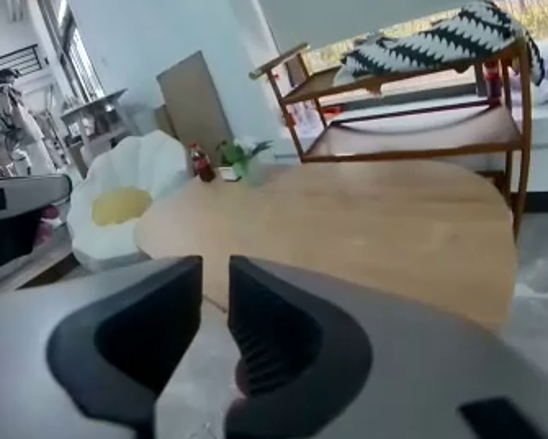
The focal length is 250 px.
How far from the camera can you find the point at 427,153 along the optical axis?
23.00 inches

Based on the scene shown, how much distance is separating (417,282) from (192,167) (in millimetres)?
1158

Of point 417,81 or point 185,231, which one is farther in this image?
point 417,81

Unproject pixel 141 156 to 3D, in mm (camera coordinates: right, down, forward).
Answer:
(-834, -368, 1379)

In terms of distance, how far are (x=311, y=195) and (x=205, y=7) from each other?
3.781 feet

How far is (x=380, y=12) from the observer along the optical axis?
0.75 meters

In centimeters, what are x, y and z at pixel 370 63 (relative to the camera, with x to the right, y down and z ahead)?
(24.6, -34.7, 50.2)

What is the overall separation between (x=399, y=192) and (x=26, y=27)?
9011mm

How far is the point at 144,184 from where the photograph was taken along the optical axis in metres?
1.41

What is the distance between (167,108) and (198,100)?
1.451ft

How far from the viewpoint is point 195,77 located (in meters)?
1.31

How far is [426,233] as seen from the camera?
1.352 feet

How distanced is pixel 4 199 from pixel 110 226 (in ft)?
3.99

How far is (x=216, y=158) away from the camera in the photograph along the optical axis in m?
1.71

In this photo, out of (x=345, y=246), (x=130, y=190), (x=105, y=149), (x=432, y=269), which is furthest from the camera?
(x=105, y=149)

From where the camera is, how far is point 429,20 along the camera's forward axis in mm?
691

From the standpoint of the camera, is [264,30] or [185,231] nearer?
[185,231]

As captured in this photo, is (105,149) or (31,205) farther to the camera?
(105,149)

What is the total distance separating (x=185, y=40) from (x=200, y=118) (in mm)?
546

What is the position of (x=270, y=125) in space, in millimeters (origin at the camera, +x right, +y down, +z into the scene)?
(-6, -488, 1242)

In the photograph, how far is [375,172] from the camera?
1.974 feet

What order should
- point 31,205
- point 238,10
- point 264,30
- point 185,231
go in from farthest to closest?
1. point 264,30
2. point 238,10
3. point 185,231
4. point 31,205

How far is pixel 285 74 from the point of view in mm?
1168
